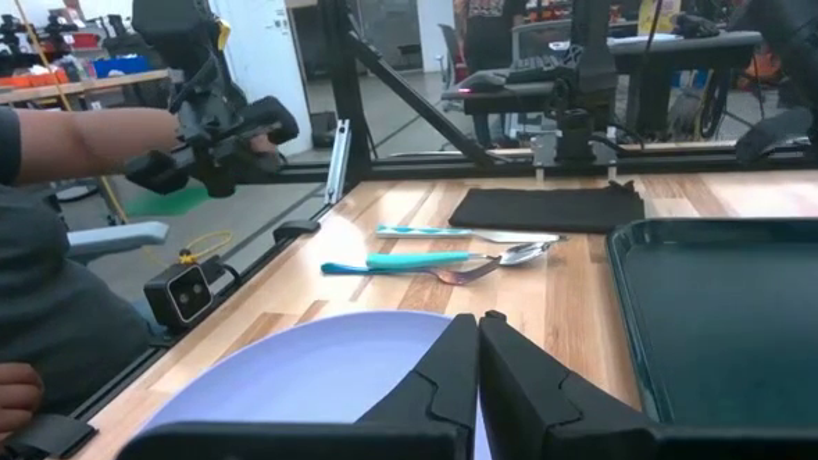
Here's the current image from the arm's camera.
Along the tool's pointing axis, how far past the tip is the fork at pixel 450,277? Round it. 33 cm forward.
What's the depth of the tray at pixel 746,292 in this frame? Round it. About 39 cm.
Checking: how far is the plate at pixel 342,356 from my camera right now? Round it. Looks like 35 cm.
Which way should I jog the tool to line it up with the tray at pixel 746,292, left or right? The tray at pixel 746,292? right.
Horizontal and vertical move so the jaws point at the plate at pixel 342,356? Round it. Shift it 8 cm left and 14 cm down.
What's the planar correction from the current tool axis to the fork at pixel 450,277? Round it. The in-plane displacement from the gripper axis to the fork at pixel 450,277 amounts to 1 cm right and 13 cm down.
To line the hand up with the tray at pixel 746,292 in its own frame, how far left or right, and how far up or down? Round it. The gripper should go 26 cm right and 11 cm down.
